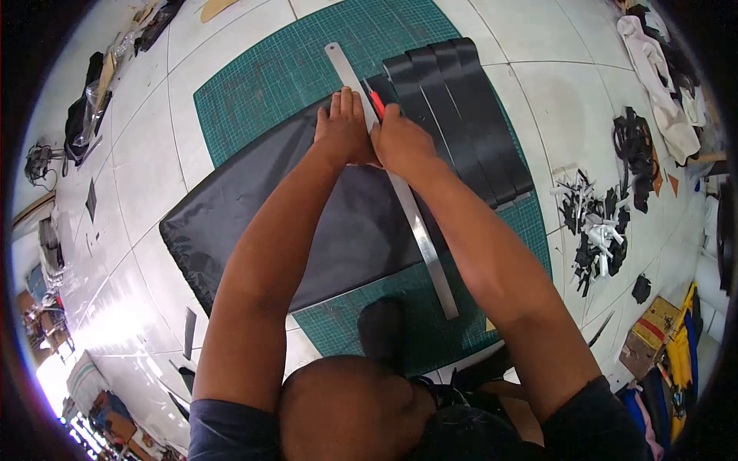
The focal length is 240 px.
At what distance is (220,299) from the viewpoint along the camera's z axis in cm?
17.3

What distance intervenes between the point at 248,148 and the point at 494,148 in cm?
48.4

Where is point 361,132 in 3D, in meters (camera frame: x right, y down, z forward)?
(-0.020, -0.161, 0.338)

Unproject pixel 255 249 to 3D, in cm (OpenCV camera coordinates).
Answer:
(-11.1, 1.2, 20.2)

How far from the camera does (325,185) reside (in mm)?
270

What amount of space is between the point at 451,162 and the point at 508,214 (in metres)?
0.162

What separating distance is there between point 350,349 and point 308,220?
0.377 m

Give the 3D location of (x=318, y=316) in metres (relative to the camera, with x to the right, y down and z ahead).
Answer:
(-0.122, 0.175, 0.491)

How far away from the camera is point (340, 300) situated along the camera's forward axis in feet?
1.568

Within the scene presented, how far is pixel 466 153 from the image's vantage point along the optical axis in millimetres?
395

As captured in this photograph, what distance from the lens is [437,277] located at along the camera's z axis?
453 mm

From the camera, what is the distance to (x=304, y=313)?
492 millimetres

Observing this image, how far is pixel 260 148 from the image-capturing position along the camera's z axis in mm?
397

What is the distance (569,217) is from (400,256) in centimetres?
43.1

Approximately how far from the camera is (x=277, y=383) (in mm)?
161

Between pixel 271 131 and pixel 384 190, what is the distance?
0.823 ft

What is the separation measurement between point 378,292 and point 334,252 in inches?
4.76

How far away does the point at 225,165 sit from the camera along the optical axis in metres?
0.403
